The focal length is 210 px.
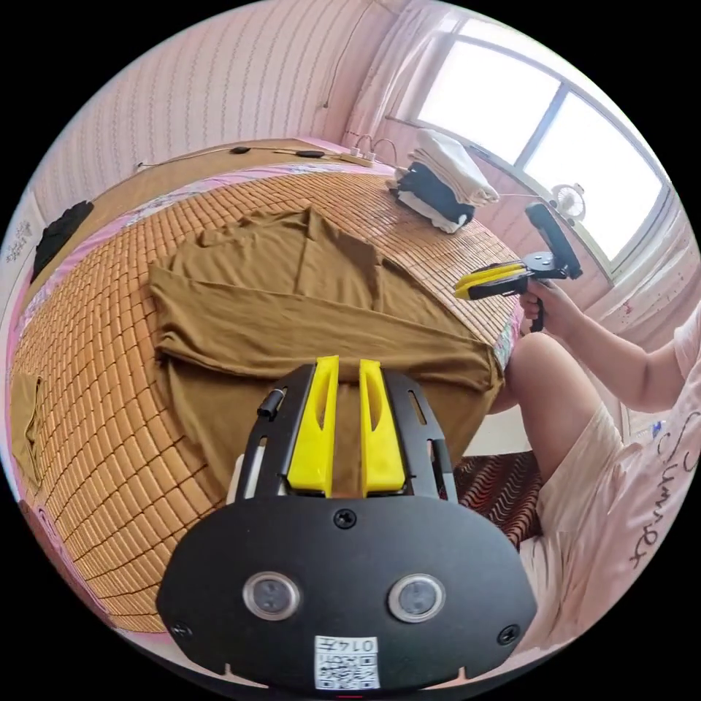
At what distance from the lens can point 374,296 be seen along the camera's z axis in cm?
32.0

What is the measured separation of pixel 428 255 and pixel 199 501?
0.60m

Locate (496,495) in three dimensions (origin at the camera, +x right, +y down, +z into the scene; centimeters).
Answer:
(30.3, 29.5, 31.6)

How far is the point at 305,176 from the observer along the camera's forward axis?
0.54 metres

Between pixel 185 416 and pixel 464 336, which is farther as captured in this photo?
pixel 464 336

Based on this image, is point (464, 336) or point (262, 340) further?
point (464, 336)

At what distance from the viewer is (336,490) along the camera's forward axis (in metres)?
0.19

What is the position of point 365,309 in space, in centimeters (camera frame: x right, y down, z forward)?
(1.7, -7.0, 29.8)

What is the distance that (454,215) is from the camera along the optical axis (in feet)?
1.69

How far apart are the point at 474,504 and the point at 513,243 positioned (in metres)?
1.55

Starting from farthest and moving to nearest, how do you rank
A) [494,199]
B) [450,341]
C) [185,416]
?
[494,199] > [450,341] > [185,416]

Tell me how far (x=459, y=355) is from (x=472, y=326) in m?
0.10

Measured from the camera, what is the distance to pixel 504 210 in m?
0.95

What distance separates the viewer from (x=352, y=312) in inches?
11.58

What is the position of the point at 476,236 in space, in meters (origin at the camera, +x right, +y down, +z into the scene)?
(0.496, -0.486, 0.661)

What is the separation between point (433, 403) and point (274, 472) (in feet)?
0.80

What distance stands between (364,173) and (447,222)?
1.604 feet

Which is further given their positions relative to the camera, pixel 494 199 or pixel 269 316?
pixel 494 199

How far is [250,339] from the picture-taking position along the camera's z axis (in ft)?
0.76

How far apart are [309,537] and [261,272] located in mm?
343

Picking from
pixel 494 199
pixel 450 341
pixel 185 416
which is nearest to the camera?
pixel 185 416

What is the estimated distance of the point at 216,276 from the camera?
0.27 m

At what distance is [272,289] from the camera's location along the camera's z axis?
0.942 feet
